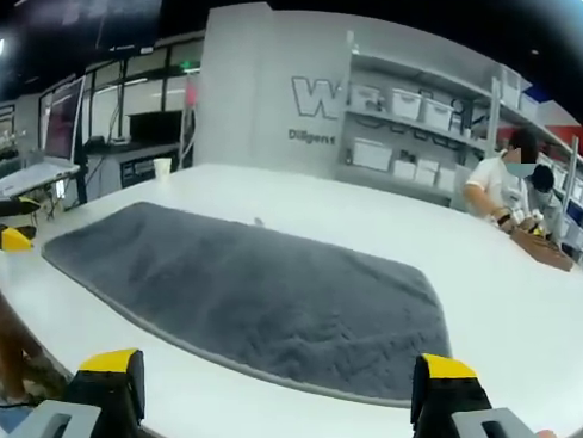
Which has more distance from the camera: the point at column 229, row 158 or the point at column 126, row 361? Answer: The point at column 229, row 158.
Figure out whether the point at column 88, row 292 or the point at column 172, row 43 is nearer the camera. Answer: The point at column 88, row 292.
does the point at column 104, row 334 exceed 40cm in distance from the camera Answer: No.
How far does the camera sit from the point at column 148, row 63, in centimeters? Answer: 305cm.
what is distance of the point at column 185, row 159 to the camera
Report lengths in centimeters. Answer: 277cm.
How long would a straight line from the point at column 185, row 159 to the point at column 104, row 334 be, in centimeters? Answer: 290cm.
Can you estimate how far the point at column 148, row 63 is from the point at column 172, row 43, in centimeters? Answer: 54cm.
How far is the point at column 126, row 361 located from the point at column 229, row 158, in centimeters? Answer: 305cm.
